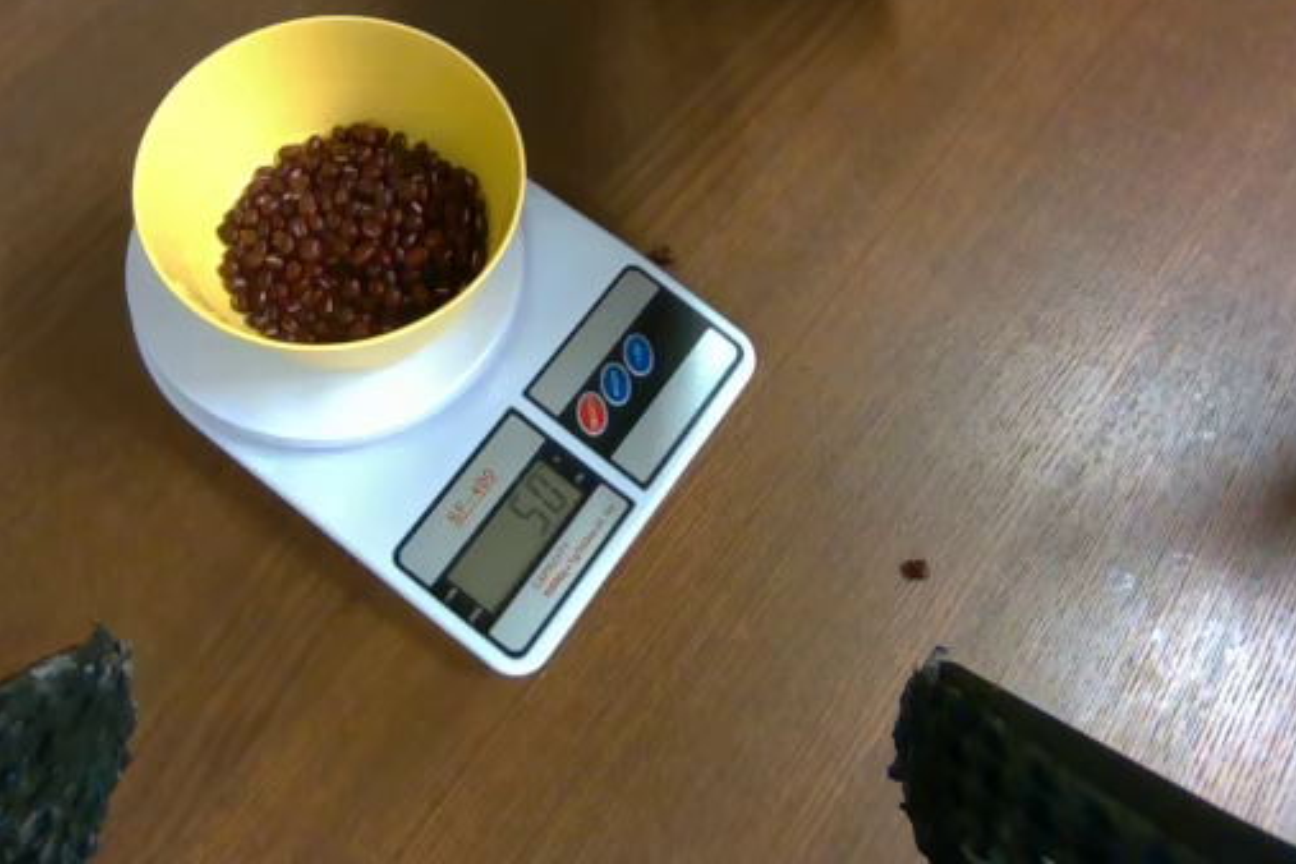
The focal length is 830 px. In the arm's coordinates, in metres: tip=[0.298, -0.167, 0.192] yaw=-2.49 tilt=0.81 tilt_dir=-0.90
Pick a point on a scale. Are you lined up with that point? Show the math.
Scale: at (479, 492)
Where the gripper would land if it went straight down: (531, 705)
Gap right in the picture: about -0.019 m
Gap up in the picture: about 0.070 m
Picture right, in the arm's axes = (cos(yaw), sin(yaw)) = (cos(-2.49), sin(-2.49)) = (-0.795, -0.606)
Picture up, in the arm's axes = (-sin(yaw), cos(yaw)) = (0.606, -0.795)
Move = gap right * picture right + gap up * picture up = -0.019 * (-0.795, -0.606) + 0.070 * (0.606, -0.795) = (0.058, -0.044) m
Goal = tip + move = (0.298, -0.167) + (0.058, -0.044) = (0.356, -0.211) m
Length of the move = sqrt(0.058^2 + (-0.044)^2) = 0.073 m
Lined up (within 0.02 m)? 0.073 >= 0.02, so no
